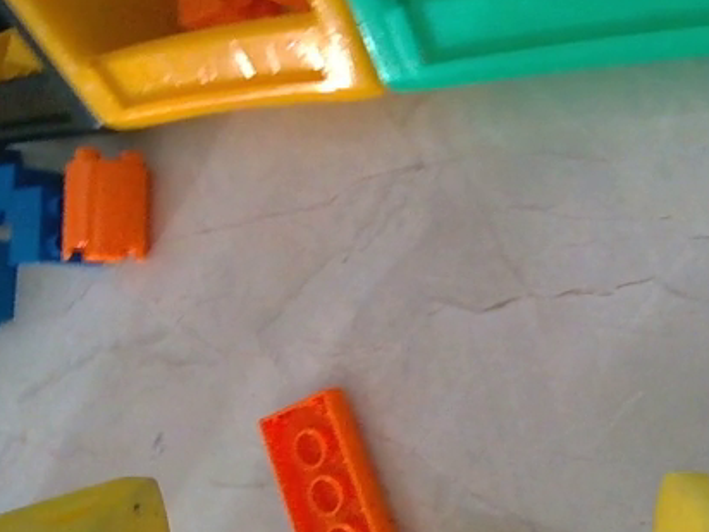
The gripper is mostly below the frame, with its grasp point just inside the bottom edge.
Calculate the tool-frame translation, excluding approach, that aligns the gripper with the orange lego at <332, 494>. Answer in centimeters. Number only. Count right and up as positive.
[-2.3, -9.8]

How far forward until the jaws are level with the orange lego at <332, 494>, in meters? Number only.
0.098

